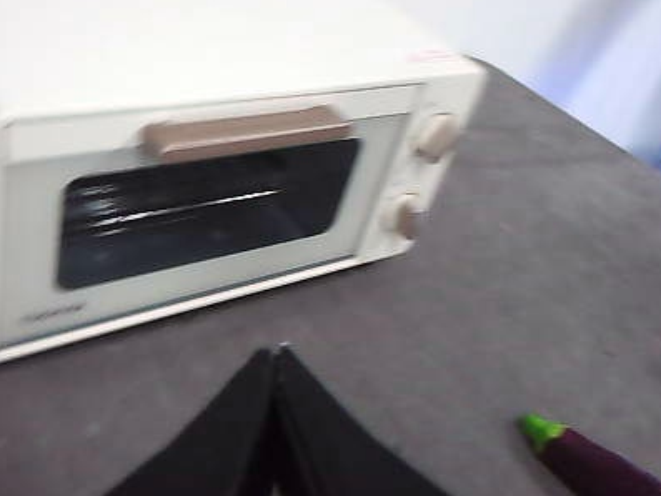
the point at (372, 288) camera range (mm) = 661
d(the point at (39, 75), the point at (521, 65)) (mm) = 1064
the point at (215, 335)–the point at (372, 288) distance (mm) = 156
